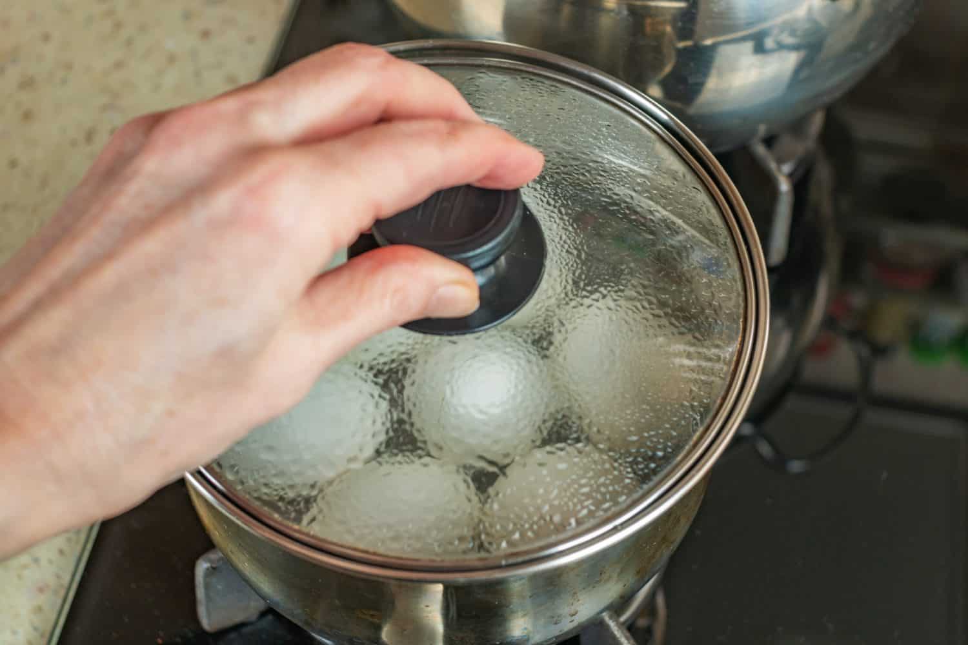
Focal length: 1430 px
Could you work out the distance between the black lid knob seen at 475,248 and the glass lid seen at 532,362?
The distance of the black lid knob seen at 475,248 from the glass lid seen at 532,362 is about 4.4cm.

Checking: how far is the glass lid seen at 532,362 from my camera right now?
The glass lid seen at 532,362 lies at roughly 45.6cm from the camera.

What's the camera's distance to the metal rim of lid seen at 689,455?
The picture puts the metal rim of lid seen at 689,455 at a depth of 44.0cm.

